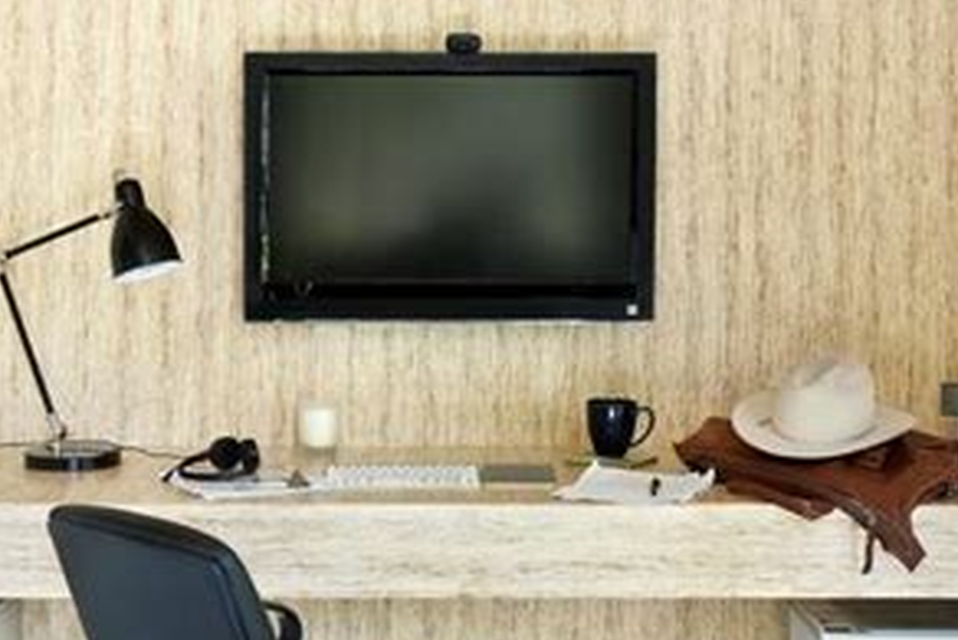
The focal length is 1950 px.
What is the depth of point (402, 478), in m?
3.523
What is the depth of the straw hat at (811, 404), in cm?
346.9
